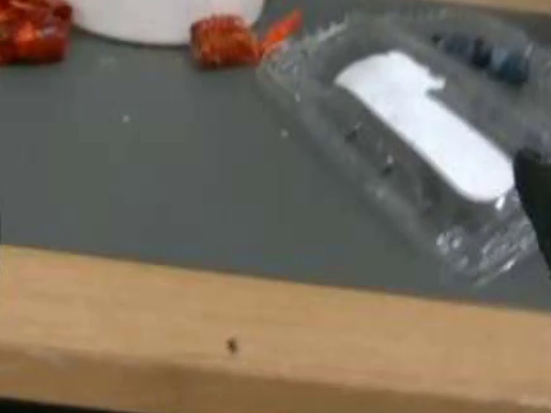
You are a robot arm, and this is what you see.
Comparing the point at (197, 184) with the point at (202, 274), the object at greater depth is the point at (197, 184).
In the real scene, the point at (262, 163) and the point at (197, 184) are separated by 4.4 cm, point to point.
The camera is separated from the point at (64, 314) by 25.4 cm.
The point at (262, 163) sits 36.3 cm from the camera.
